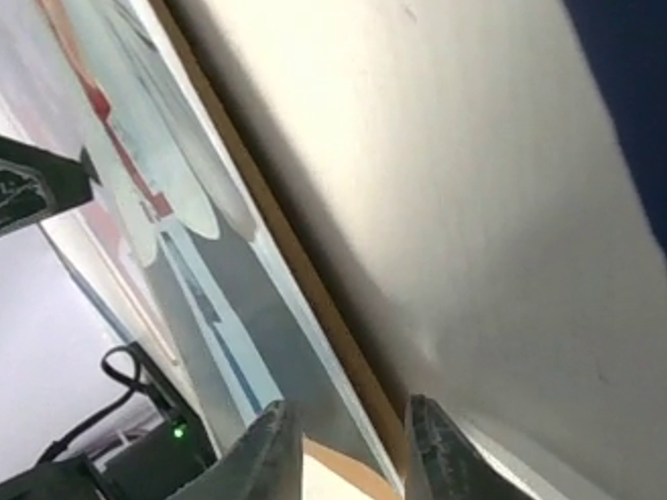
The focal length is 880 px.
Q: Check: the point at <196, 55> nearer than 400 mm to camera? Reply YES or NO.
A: YES
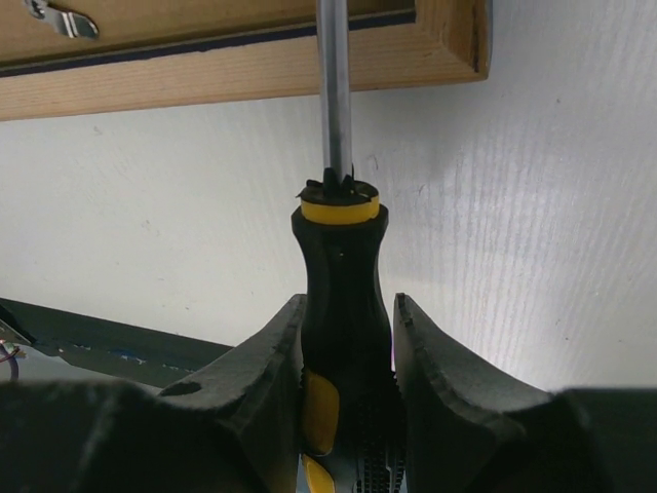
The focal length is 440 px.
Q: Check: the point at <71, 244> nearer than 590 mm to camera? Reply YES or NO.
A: YES
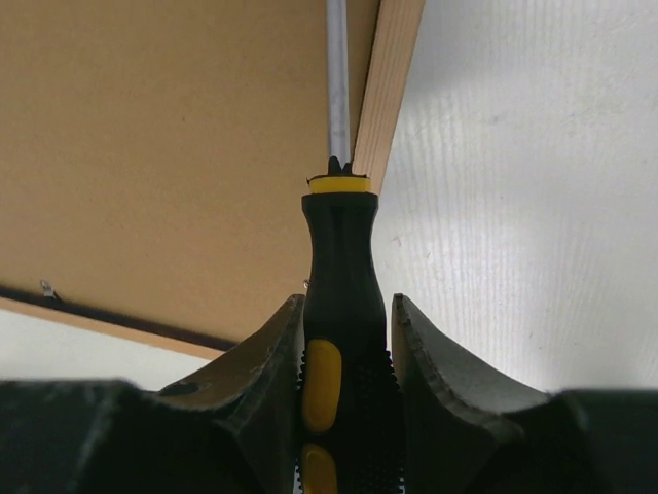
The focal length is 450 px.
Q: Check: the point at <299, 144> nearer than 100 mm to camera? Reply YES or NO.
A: NO
